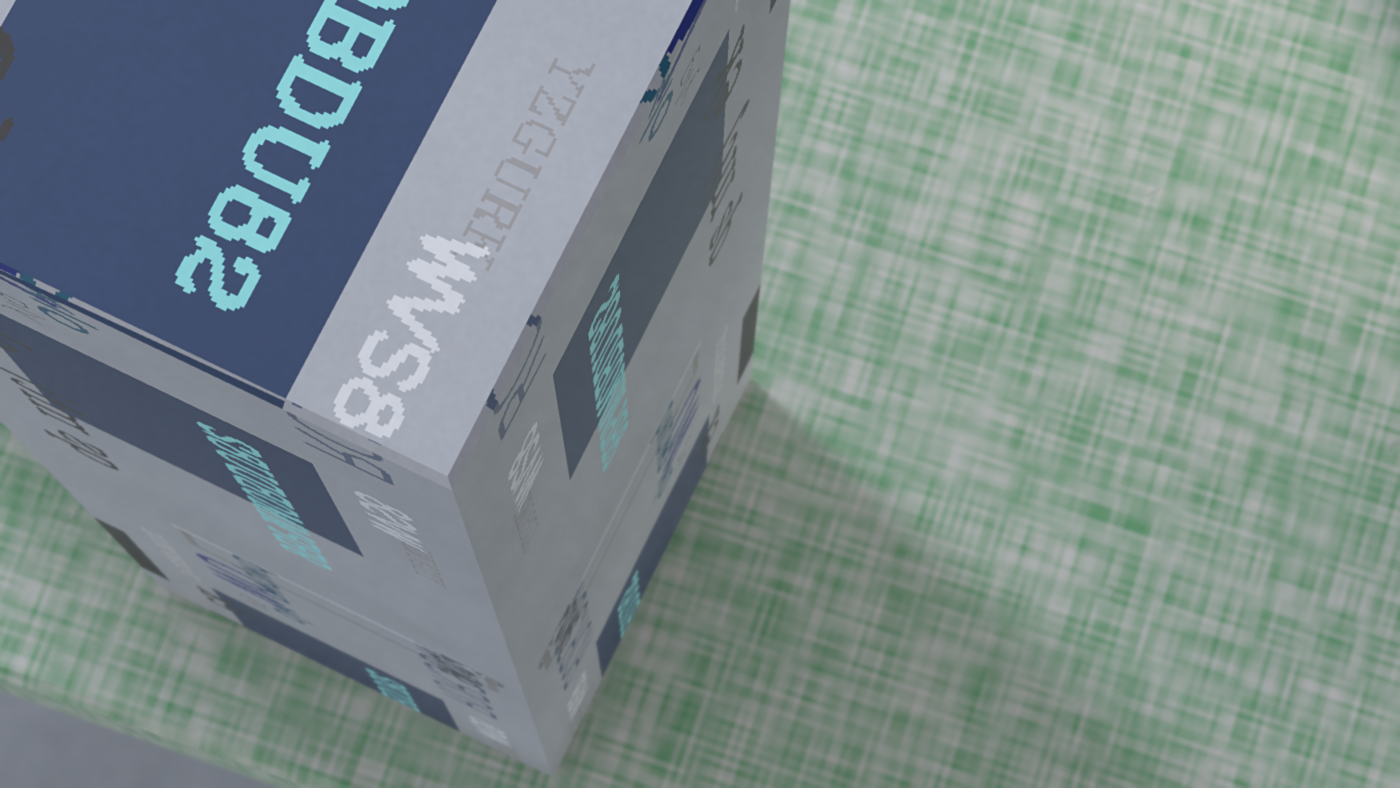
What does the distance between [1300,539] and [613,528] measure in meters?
0.140

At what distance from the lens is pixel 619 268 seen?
29.0 cm

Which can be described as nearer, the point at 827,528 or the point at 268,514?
the point at 268,514

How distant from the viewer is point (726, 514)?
1.576 feet

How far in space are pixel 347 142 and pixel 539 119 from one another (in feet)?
0.055

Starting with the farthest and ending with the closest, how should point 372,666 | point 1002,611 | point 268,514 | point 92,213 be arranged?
1. point 1002,611
2. point 372,666
3. point 268,514
4. point 92,213

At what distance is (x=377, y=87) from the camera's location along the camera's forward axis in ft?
0.860

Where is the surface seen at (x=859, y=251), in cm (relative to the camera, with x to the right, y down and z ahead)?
(2.6, -2.3, 49.1)

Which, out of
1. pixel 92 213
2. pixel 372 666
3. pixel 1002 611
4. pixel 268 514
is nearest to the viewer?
pixel 92 213

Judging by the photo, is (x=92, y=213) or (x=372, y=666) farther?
(x=372, y=666)

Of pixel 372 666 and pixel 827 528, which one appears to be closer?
pixel 372 666

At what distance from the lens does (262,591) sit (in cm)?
40.9

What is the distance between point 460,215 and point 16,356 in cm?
6.6

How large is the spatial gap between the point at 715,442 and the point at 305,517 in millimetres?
167

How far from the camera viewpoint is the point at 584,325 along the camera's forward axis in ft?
0.934

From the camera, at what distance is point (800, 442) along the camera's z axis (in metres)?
0.483

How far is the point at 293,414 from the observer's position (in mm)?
256

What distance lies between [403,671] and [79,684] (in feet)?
0.249

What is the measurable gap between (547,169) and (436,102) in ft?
0.038

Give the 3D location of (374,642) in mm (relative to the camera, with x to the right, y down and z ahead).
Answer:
(-44, 33, 403)

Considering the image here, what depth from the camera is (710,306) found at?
1.251 ft

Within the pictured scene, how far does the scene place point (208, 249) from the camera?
259 millimetres

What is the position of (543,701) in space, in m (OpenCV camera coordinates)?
(-0.021, 0.041, 0.404)
